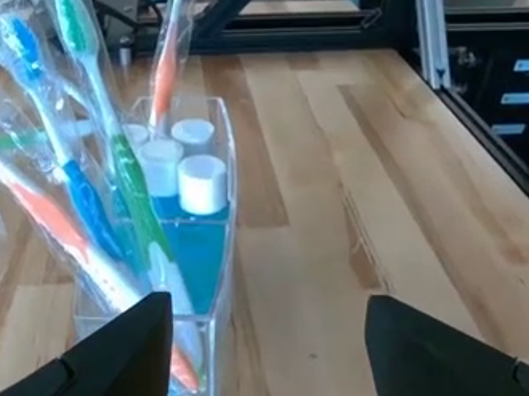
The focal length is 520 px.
1. How far is the teal white-capped tubes at (202, 186) displaced sideways from the gripper fingers?
1.9 centimetres left.
2. What's the approach-axis offset to the teal white-capped tubes at (202, 186) from the fingertips?
13.4 centimetres.
